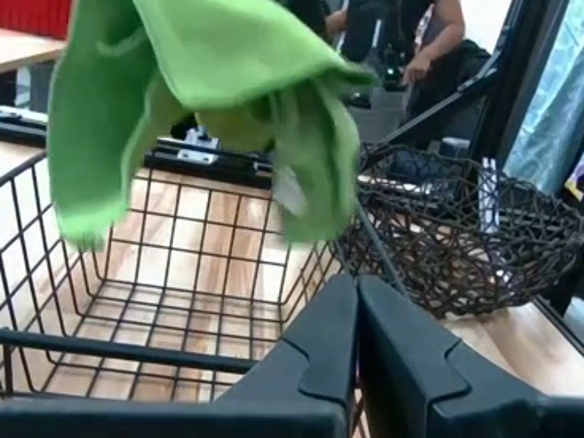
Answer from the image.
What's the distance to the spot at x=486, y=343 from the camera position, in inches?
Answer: 18.2 in
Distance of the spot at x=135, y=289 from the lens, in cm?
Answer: 44.7 cm
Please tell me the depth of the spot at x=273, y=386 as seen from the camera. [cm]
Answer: 6.2 cm
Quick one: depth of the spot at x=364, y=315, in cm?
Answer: 8.8 cm
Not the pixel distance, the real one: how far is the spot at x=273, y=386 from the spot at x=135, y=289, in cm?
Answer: 41.0 cm
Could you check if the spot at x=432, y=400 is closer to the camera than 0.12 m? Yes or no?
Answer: Yes
